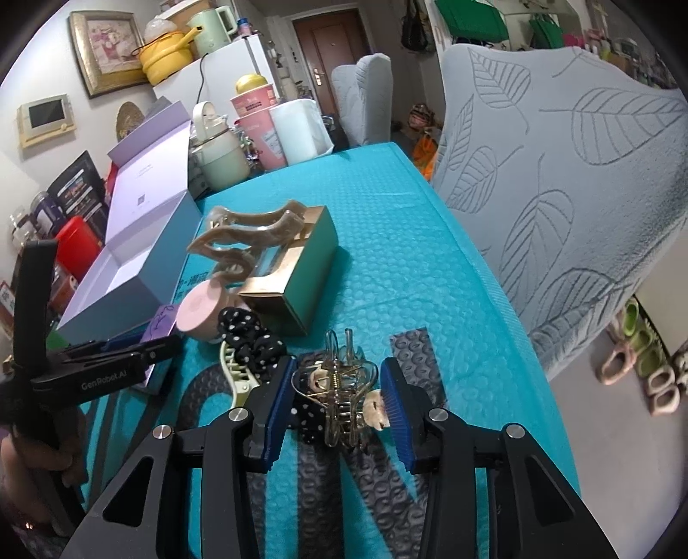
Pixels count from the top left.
Input: Compare the depth of pixel (427,95) and pixel (540,419). Which is farther?
Output: Pixel (427,95), it's more distant.
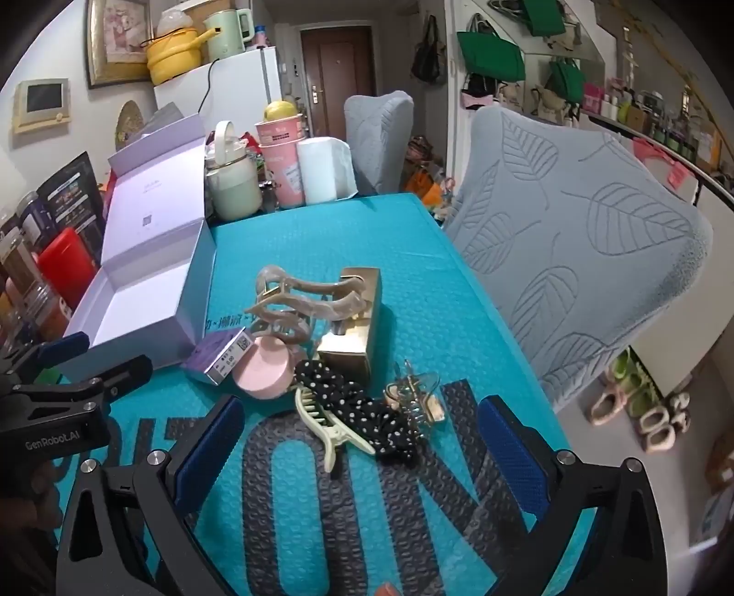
Input: Compare the depth of pixel (260,544) and pixel (266,221). Which is farther?
Output: Pixel (266,221), it's more distant.
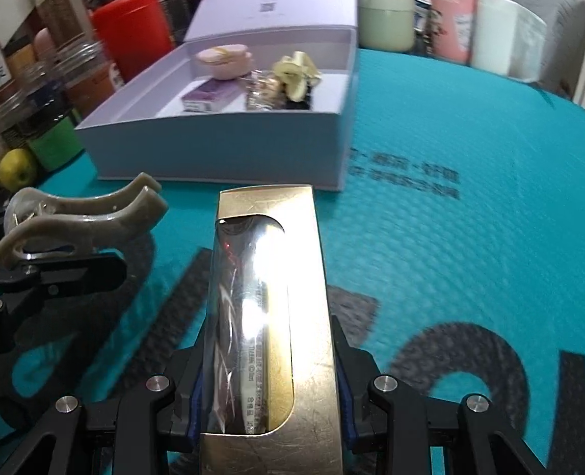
Input: Compare the depth of pixel (367,395) and pixel (65,316). Which is farther?
Output: Pixel (65,316), it's more distant.
